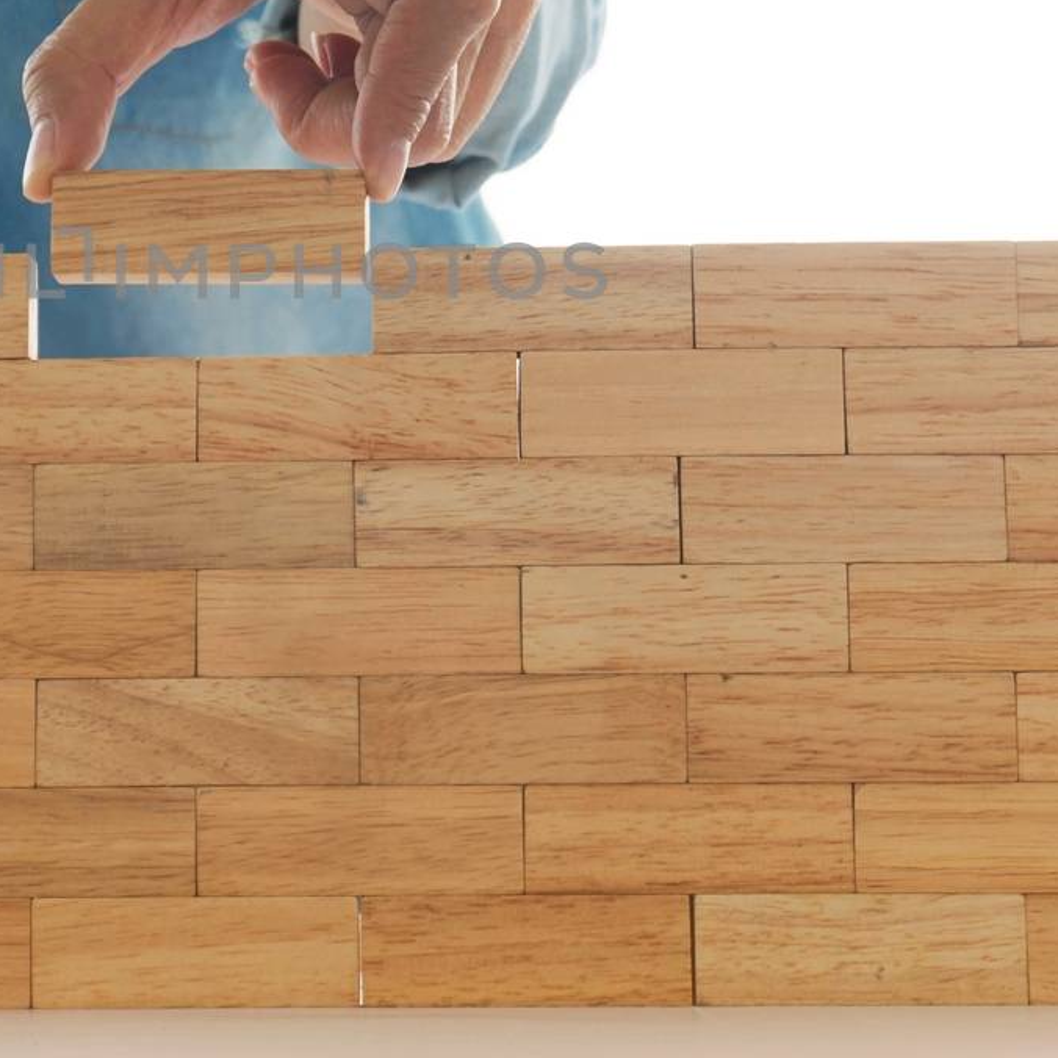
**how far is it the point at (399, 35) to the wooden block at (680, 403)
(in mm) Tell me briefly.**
The distance from the point at (399, 35) to the wooden block at (680, 403) is 108 millimetres.

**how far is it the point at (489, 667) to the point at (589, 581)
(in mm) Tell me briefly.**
The distance from the point at (489, 667) to the point at (589, 581) is 30 millimetres.

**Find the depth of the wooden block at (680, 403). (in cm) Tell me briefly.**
The distance between the lens and the wooden block at (680, 403) is 54.5 centimetres.

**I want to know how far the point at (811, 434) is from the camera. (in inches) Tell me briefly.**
Seen from the camera, the point at (811, 434) lies at a depth of 21.4 inches.

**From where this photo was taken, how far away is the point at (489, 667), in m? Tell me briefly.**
The distance from the camera to the point at (489, 667) is 0.535 metres.

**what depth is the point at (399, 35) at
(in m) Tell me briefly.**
The distance between the lens and the point at (399, 35) is 0.525 metres.

